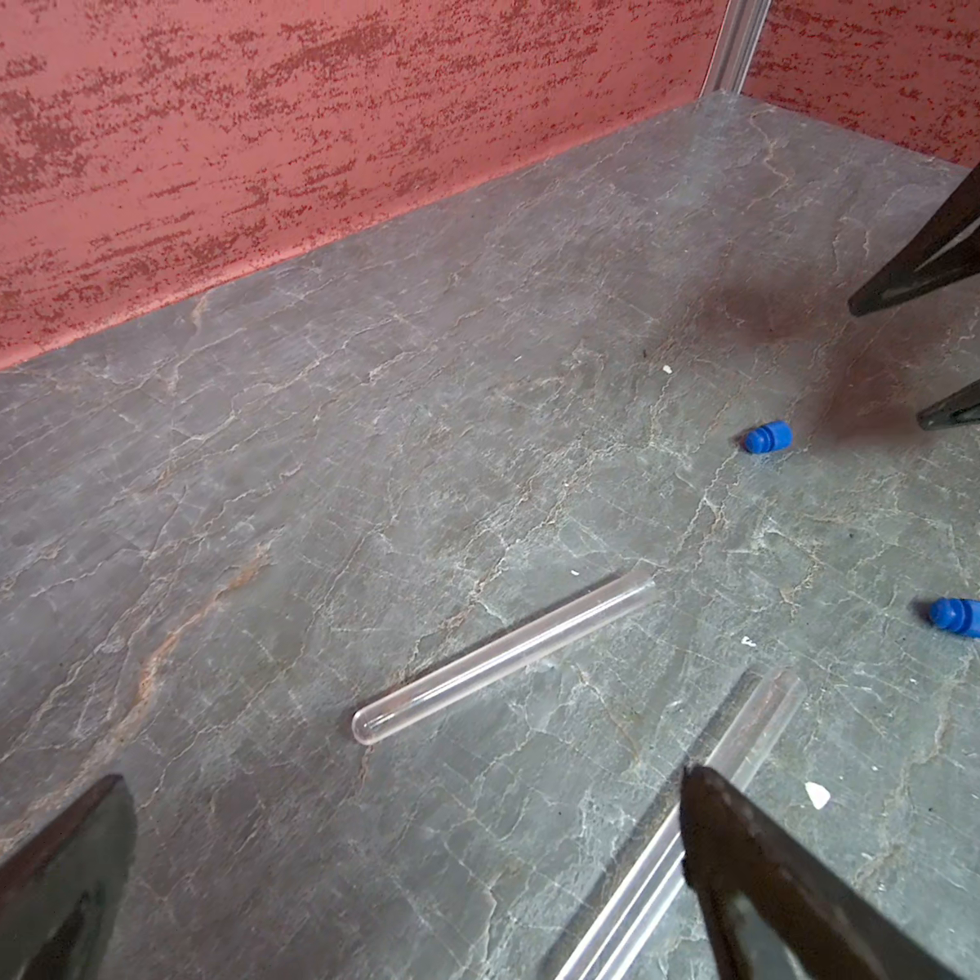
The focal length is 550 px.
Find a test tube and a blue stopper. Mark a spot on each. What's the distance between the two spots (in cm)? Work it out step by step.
Test tube: at (616, 597), depth ≈ 26.3 cm
Blue stopper: at (970, 617), depth ≈ 24.5 cm
Difference in the image plane ≈ 15.2 cm
Depth difference = 26.3 - 24.5 = 1.8 cm
Total distance = √(difference in the image plane² + depth difference²) = √(15.2² + 1.8²) = 15.3 cm
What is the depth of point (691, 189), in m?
0.53
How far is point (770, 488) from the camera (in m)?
0.31
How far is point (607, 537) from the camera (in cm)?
29.2
